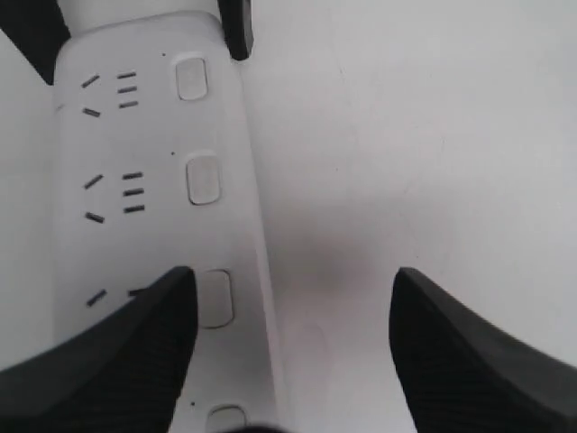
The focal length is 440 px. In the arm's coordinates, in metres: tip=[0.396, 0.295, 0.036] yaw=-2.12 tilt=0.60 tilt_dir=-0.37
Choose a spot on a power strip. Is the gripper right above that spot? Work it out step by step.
Power strip: pixel (157, 196)
Where the gripper would land: (303, 317)
Error right in the image: about -0.051 m
Error up in the image: about 0.041 m
Image right, in the arm's axes = (cos(yaw), sin(yaw)) = (cos(-2.12), sin(-2.12)) = (-0.522, -0.853)
Image up, in the arm's axes = (-sin(yaw), cos(yaw)) = (0.853, -0.522)
Move = error right * image right + error up * image up = -0.051 * (-0.522, -0.853) + 0.041 * (0.853, -0.522) = (0.062, 0.022) m
Target = tip + move = (0.396, 0.295) + (0.062, 0.022) = (0.458, 0.317) m
Distance to move = sqrt(0.062^2 + 0.022^2) = 0.066 m
Lined up (within 0.02 m)? 0.066 >= 0.02, so no
